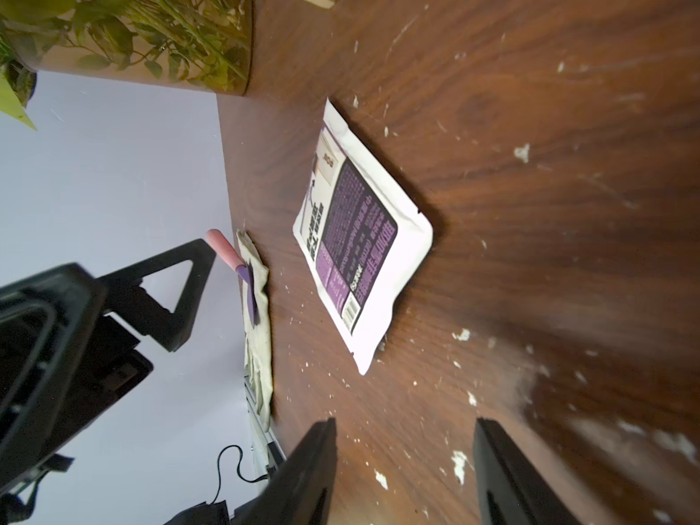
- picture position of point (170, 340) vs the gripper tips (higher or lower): Higher
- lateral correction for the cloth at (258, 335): Left
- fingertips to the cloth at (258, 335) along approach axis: 26 centimetres
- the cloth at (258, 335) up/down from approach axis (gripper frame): Down 17 centimetres
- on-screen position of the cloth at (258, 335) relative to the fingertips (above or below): Above
